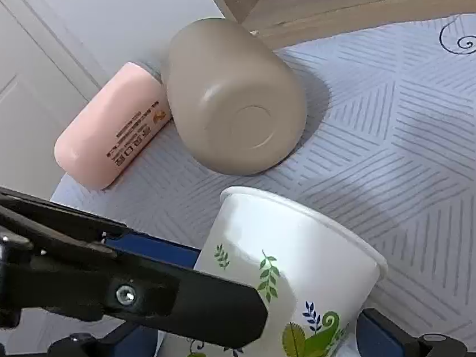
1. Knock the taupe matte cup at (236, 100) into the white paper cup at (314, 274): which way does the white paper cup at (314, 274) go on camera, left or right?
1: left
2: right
2
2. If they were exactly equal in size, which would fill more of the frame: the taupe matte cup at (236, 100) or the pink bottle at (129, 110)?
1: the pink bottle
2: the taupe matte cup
2
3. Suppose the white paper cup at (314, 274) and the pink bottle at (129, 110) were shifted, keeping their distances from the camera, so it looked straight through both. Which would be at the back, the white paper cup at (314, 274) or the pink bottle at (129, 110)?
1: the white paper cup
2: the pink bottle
2
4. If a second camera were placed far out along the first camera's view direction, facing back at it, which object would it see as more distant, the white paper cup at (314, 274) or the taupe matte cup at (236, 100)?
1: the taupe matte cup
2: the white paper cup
2
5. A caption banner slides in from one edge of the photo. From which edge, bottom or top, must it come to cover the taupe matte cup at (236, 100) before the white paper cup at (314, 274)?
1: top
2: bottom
1
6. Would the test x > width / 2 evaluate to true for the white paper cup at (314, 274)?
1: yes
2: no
1
